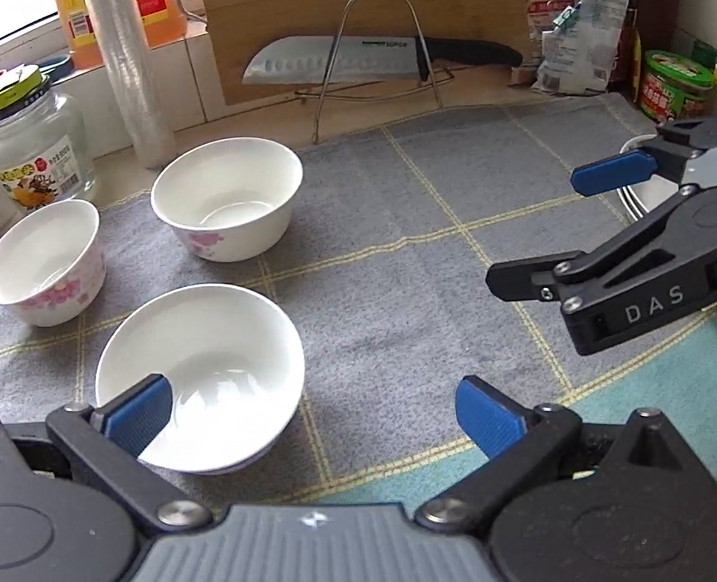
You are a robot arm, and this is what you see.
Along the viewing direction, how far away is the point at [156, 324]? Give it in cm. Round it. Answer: Somewhere near 24 cm.
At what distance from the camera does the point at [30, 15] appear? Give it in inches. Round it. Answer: The point at [30, 15] sits about 16 in away.
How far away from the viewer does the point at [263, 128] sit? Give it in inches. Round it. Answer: Its depth is about 18 in.
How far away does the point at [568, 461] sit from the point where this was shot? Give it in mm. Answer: Around 95 mm.
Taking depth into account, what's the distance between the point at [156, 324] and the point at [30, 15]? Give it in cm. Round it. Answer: My estimate is 53 cm.
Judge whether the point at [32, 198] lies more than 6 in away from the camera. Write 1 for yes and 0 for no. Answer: 1
